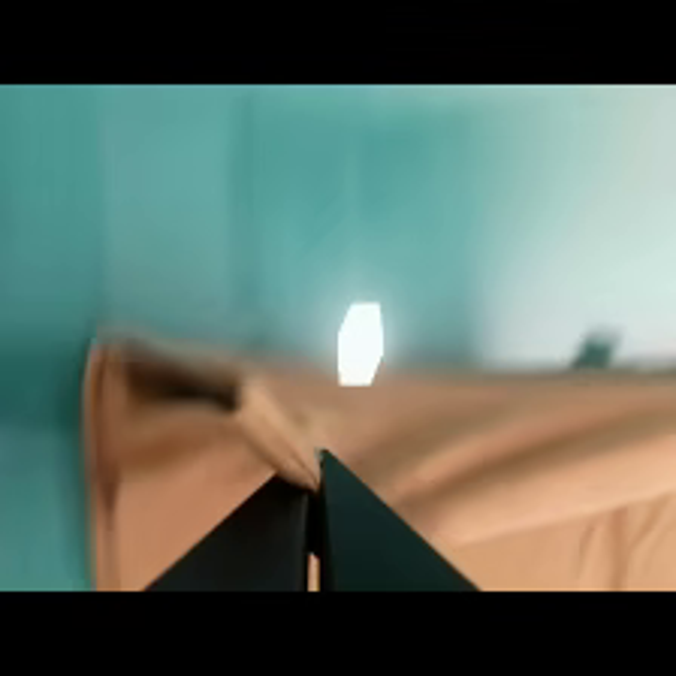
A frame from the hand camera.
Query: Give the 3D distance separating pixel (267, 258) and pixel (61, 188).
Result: about 73 mm
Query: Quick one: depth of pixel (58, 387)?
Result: about 241 mm
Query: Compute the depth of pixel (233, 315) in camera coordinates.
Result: about 260 mm
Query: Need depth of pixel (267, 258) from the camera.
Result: about 262 mm
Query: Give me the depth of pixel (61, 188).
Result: about 240 mm
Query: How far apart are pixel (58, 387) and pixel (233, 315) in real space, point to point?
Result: about 64 mm
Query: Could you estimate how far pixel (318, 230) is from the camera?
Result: about 263 mm
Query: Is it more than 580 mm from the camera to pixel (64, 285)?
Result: no
